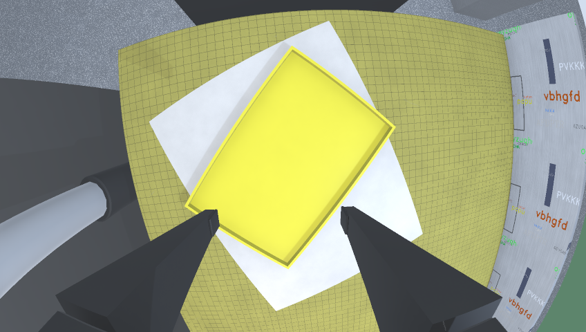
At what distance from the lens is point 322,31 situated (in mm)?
336

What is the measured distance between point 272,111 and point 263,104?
1.6 cm

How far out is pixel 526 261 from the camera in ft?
1.165

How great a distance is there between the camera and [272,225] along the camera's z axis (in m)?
0.386

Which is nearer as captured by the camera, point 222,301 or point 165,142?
point 165,142

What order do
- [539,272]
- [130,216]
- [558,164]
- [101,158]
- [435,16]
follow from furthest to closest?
[435,16], [130,216], [101,158], [539,272], [558,164]

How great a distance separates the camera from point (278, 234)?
39.0cm

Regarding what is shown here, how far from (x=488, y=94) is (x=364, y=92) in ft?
0.996

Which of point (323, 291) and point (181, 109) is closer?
point (181, 109)

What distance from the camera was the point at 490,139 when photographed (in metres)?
0.395

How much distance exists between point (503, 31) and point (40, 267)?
111.4 cm

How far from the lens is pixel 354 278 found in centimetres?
42.5

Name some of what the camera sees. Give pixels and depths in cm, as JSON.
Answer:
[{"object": "tray", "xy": [290, 159], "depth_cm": 36.7}]

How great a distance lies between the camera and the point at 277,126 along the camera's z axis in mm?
356

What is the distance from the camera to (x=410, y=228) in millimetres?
413

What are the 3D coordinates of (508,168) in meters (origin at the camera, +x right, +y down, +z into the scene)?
(0.517, 0.006, 0.414)

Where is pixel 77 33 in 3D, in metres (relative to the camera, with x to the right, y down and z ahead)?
(-1.321, -0.810, 0.888)

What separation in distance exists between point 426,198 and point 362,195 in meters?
0.136
